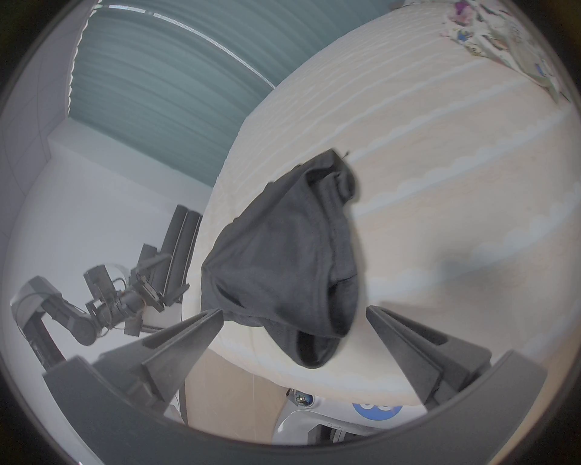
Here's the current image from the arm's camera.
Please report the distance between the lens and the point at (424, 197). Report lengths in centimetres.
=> 10.3 cm
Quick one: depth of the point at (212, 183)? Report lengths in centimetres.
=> 215.0 cm
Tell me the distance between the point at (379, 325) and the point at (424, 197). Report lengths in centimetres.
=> 10.6 cm
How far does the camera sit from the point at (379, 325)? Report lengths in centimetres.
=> 7.4 cm
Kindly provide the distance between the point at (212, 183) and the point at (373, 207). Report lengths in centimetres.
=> 247.5 cm
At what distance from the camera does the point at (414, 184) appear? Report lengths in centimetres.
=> 11.2 cm
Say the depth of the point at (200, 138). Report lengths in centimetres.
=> 150.4 cm
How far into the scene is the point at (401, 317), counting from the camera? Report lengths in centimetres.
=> 6.6 cm
